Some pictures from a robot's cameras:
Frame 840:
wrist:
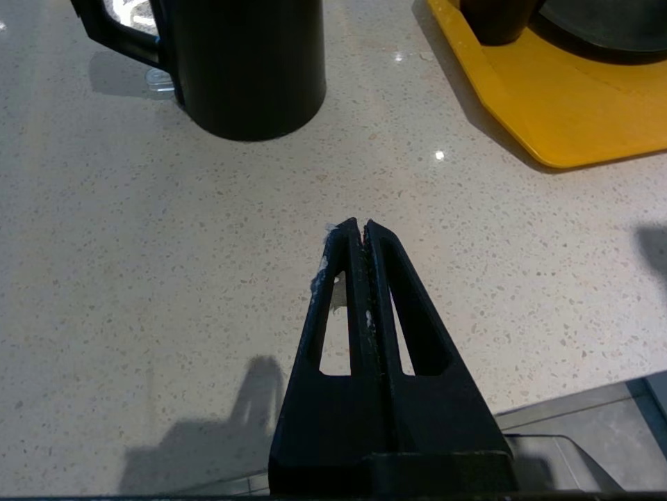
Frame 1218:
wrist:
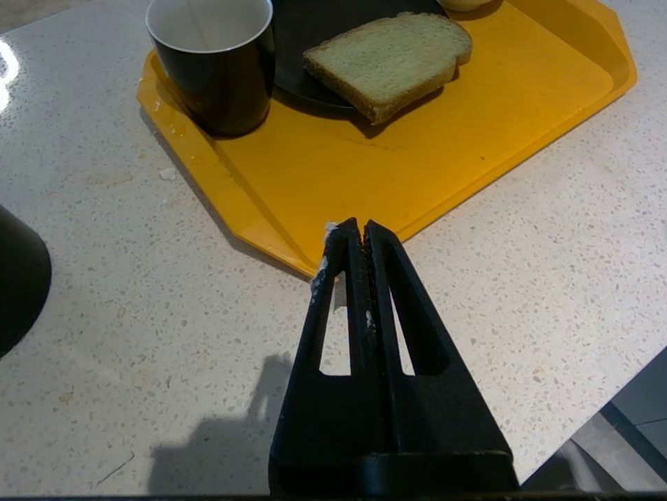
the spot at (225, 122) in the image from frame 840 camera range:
37.2cm.
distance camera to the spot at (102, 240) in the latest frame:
33.8cm.
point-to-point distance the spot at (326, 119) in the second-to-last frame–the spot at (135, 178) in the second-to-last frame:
17.1cm.
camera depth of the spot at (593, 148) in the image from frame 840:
40.0cm.
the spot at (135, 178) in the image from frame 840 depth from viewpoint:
36.6cm.
